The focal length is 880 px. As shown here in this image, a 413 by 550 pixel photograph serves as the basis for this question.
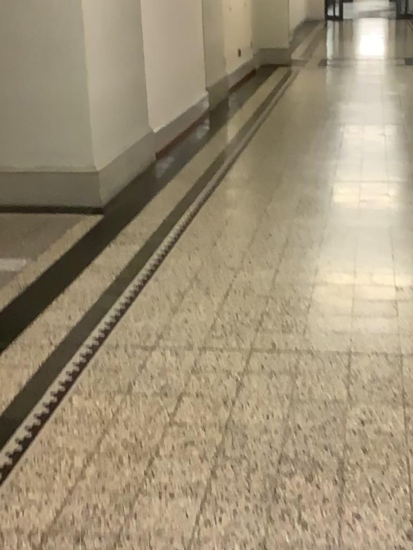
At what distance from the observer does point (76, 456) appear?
2.90 m

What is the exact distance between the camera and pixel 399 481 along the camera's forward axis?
8.70 ft

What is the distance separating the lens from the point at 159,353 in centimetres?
360

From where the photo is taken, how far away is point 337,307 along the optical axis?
398 centimetres

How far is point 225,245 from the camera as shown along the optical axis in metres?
4.88

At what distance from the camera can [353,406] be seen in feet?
10.2

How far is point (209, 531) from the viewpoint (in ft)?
8.17

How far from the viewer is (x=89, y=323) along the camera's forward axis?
3.91 meters

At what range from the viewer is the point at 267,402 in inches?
125
